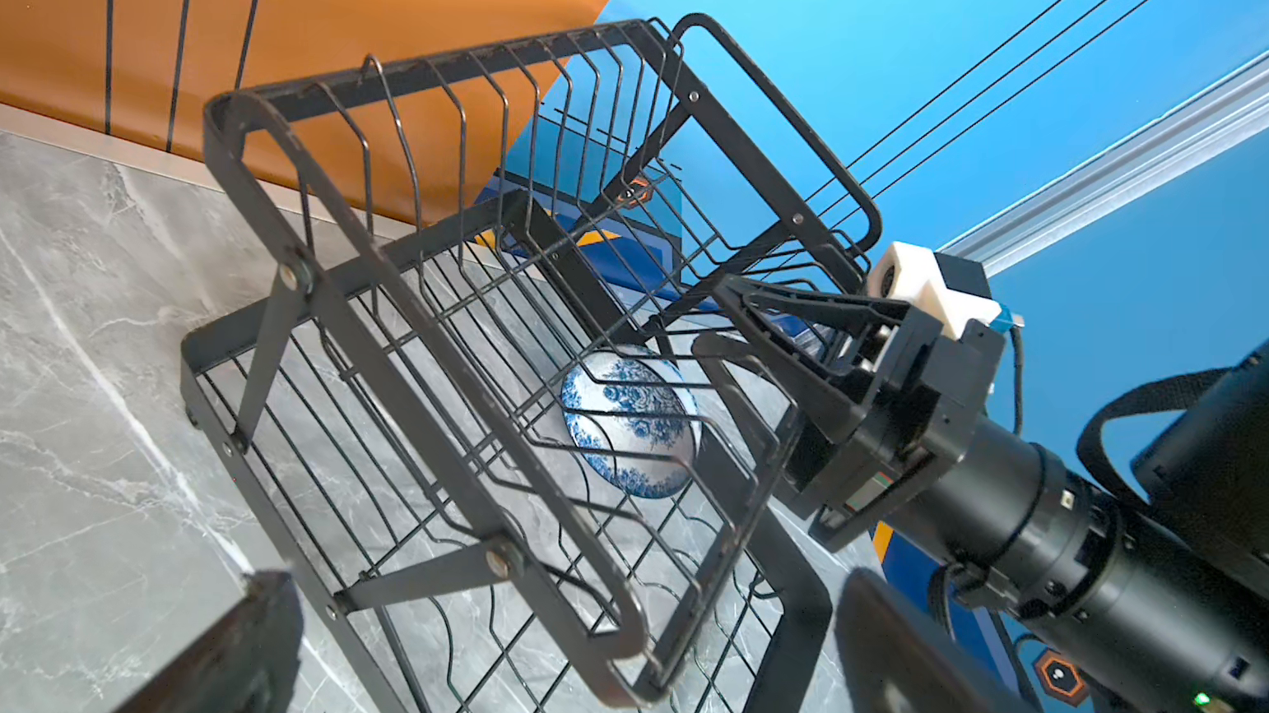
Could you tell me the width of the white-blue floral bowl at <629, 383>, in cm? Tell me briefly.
Probably around 11.0 centimetres.
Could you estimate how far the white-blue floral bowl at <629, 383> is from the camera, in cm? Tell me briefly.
Roughly 47.0 centimetres.
